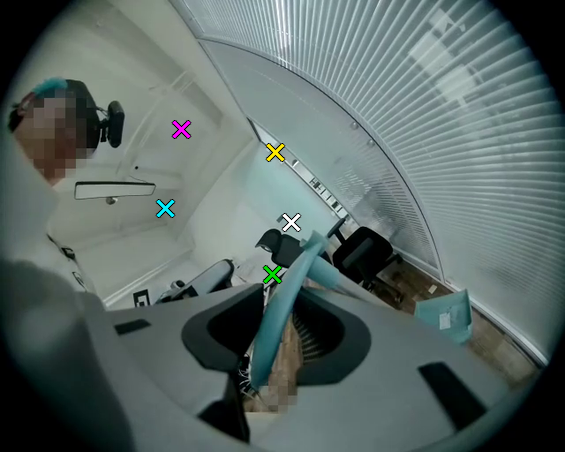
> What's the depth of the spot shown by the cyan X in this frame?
9.1 feet
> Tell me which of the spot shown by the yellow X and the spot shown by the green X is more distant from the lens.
the spot shown by the green X
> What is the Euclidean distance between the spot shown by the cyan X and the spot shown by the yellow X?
10.0 feet
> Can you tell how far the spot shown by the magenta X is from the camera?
5.9 feet
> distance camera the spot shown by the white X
8.5 feet
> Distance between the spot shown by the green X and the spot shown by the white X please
4.1 feet
